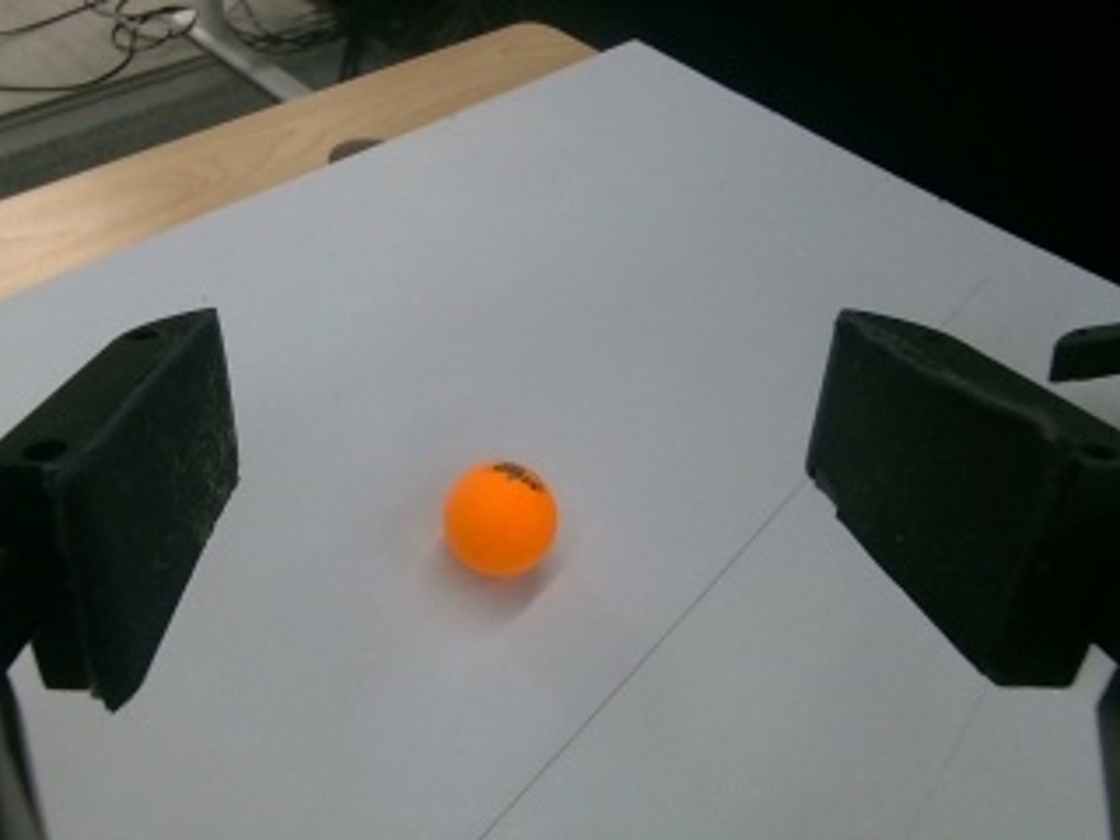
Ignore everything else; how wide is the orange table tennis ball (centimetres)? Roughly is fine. 4 centimetres
